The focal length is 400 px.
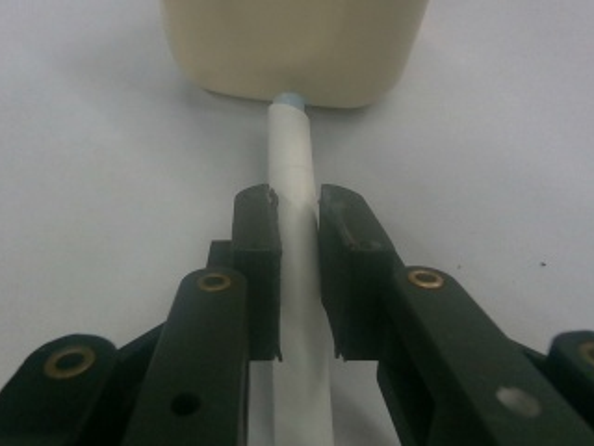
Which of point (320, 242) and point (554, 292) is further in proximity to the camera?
point (554, 292)

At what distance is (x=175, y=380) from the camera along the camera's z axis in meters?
0.051

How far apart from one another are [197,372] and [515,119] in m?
0.144

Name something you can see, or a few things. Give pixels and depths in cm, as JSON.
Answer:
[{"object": "cup", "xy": [296, 47], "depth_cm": 11.7}, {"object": "thin white stick", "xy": [292, 158], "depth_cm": 10.7}]

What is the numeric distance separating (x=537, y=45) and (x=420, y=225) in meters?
0.103

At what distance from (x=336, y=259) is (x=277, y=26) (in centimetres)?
7.0

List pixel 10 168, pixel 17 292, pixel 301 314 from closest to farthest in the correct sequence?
pixel 301 314 < pixel 17 292 < pixel 10 168

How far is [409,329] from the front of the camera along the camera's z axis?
0.216ft

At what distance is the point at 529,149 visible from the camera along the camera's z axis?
14.3 centimetres

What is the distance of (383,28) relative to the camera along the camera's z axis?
11.5 centimetres

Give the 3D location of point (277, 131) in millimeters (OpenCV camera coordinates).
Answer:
(-6, -27, 117)

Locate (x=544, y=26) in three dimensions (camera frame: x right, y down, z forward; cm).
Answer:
(10.3, -8.2, 17.5)

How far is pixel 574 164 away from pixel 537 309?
5.7 cm

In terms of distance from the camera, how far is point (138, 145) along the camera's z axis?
5.39 inches

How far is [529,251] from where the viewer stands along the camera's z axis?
12.4cm

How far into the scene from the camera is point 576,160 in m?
0.142

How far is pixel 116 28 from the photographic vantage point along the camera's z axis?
0.546 ft

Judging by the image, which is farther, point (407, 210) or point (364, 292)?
point (407, 210)
